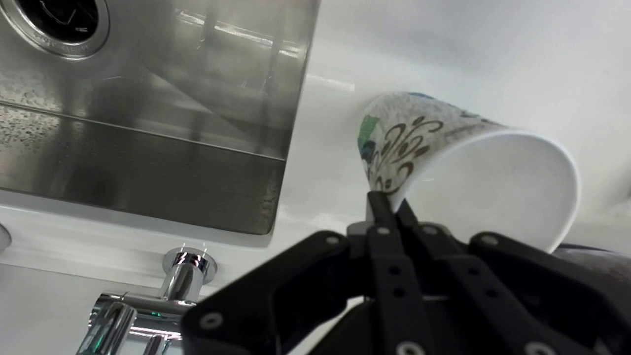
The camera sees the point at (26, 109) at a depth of 18.5 in.
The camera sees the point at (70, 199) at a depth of 14.3 in.
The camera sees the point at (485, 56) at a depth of 9.5 in.
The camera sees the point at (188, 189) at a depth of 16.4 in.
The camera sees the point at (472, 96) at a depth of 10.1 in.
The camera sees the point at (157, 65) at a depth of 17.1 in.
